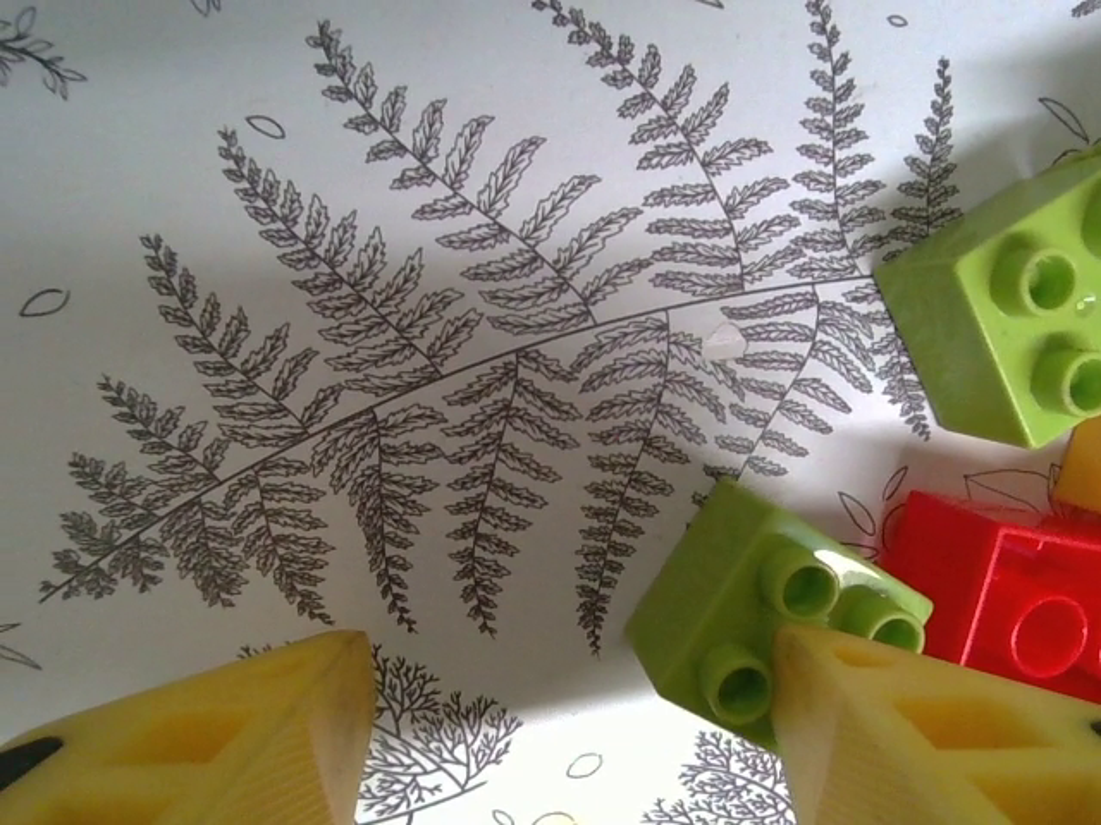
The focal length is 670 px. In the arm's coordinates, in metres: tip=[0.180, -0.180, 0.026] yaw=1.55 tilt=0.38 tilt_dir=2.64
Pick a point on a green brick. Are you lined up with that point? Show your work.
Green brick: pixel (740, 593)
Spot straight below the gripper: (550, 612)
Offset right in the picture ~ 0.024 m
Offset up in the picture ~ 0.008 m
Picture right, in the arm's axes = (cos(yaw), sin(yaw)) = (cos(1.55), sin(1.55)) = (0.021, 1.000)
Picture up, in the arm's axes = (-sin(yaw), cos(yaw)) = (-1.000, 0.021)
Move = offset right * picture right + offset up * picture up = 0.024 * (0.021, 1.000) + 0.008 * (-1.000, 0.021) = (-0.007, 0.024) m
Goal = tip + move = (0.180, -0.180) + (-0.007, 0.024) = (0.173, -0.156) m
Length of the move = sqrt((-0.007)**2 + 0.024**2) = 0.025 m
Lined up (within 0.02 m)? 0.025 >= 0.02, so no
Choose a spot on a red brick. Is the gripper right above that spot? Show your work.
Red brick: pixel (990, 602)
Spot straight below the gripper: (550, 612)
Offset right in the picture ~ 0.062 m
Offset up in the picture ~ 0.004 m
Picture right, in the arm's axes = (cos(yaw), sin(yaw)) = (cos(1.55), sin(1.55)) = (0.021, 1.000)
Picture up, in the arm's axes = (-sin(yaw), cos(yaw)) = (-1.000, 0.021)
Move = offset right * picture right + offset up * picture up = 0.062 * (0.021, 1.000) + 0.004 * (-1.000, 0.021) = (-0.003, 0.062) m
Goal = tip + move = (0.180, -0.180) + (-0.003, 0.062) = (0.177, -0.118) m
Length of the move = sqrt((-0.003)**2 + 0.062**2) = 0.062 m
Lined up (within 0.02 m)? 0.062 >= 0.02, so no
